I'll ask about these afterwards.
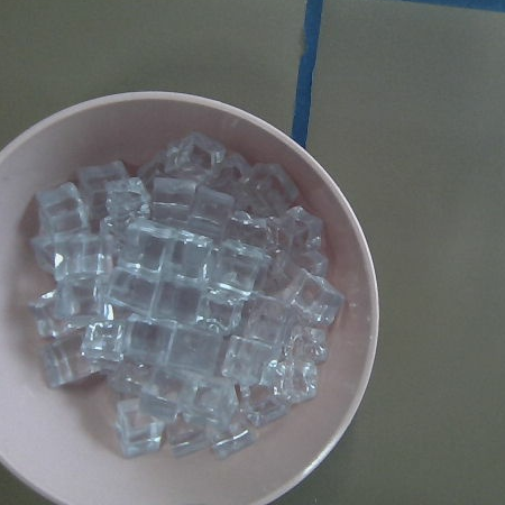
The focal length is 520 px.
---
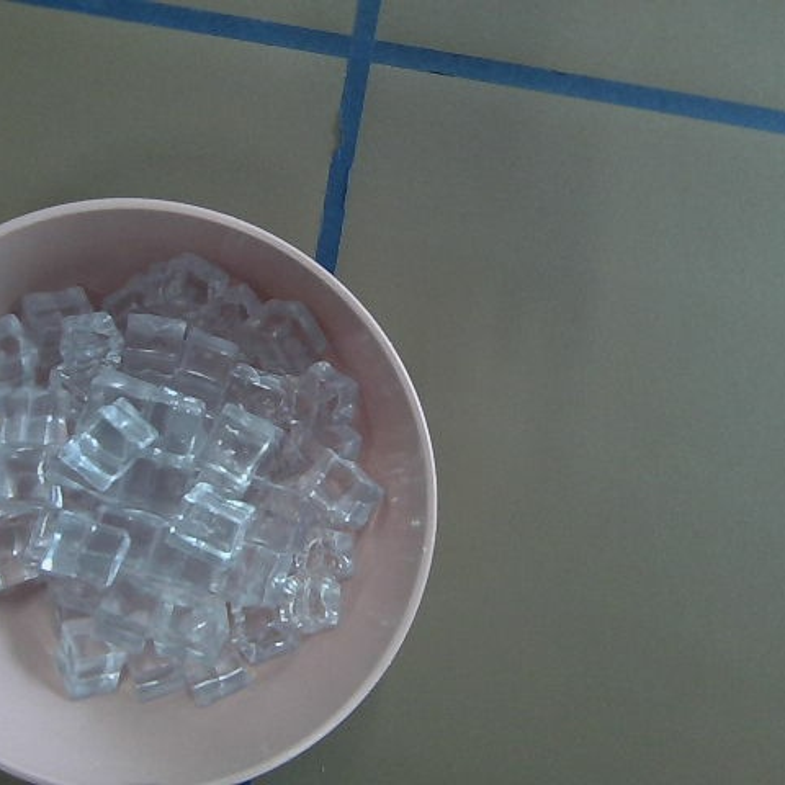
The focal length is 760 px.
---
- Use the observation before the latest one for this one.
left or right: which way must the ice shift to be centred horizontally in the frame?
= right
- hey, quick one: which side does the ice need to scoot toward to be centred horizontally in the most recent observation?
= right
